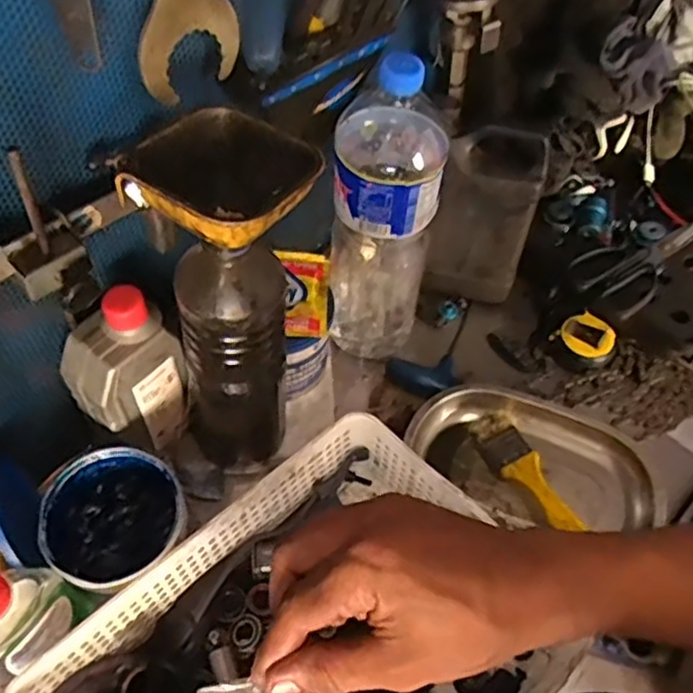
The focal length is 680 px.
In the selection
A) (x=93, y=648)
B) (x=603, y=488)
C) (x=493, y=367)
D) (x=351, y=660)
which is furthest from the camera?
(x=493, y=367)

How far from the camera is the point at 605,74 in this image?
2.213 feet

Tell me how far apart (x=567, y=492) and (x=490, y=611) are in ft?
1.114

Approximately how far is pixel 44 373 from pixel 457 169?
0.400 metres

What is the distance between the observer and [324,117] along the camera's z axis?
0.566m

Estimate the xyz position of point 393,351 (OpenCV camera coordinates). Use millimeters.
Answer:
(47, 5, 685)

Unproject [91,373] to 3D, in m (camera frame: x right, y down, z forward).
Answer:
(-0.188, 0.020, 0.505)

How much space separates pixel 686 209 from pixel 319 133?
0.431 meters

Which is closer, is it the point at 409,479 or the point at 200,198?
the point at 200,198

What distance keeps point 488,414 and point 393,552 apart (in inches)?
14.71

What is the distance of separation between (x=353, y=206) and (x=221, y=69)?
0.136m

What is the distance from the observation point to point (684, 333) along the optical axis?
66.1 centimetres

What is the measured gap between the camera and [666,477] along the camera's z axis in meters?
0.607

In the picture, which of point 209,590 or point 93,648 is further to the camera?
point 209,590

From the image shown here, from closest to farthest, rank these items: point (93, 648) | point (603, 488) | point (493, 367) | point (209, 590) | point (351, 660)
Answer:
point (351, 660), point (93, 648), point (209, 590), point (603, 488), point (493, 367)

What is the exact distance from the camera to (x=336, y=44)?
483 millimetres

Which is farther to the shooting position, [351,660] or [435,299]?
[435,299]

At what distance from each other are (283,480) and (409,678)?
10.24 inches

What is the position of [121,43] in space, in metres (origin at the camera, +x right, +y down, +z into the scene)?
(-0.136, -0.183, 0.416)

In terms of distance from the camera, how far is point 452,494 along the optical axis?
524mm

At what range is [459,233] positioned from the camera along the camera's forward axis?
2.238 feet

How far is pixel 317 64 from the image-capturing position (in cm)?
48.7

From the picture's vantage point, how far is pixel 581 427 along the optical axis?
2.063 feet
